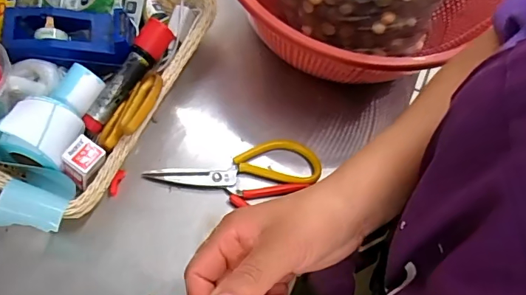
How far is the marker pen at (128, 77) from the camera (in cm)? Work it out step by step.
Opposite edges: (166, 24), (91, 137)
True span parallel to the image plane ≈ 16.4 cm
Span in pixels = √((166 − 91)² + (137 − 24)²) = 136 px
Focal length ≈ 450 px
Distance from the camera = focal length × true span ÷ span in pixels = 450 × 16.4 ÷ 136 = 54.3 cm
